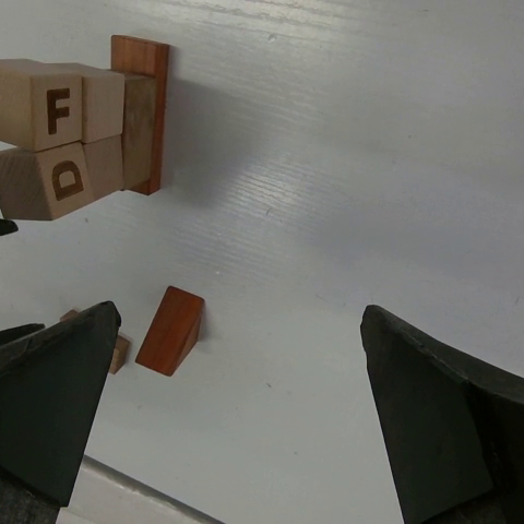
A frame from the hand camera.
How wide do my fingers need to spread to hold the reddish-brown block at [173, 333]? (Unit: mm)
about 35 mm
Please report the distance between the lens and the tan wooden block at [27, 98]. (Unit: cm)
about 16.6 cm
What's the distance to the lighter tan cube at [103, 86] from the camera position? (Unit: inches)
about 7.9 in
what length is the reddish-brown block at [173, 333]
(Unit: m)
about 0.059 m
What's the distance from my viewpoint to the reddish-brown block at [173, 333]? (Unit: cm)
about 30.6 cm
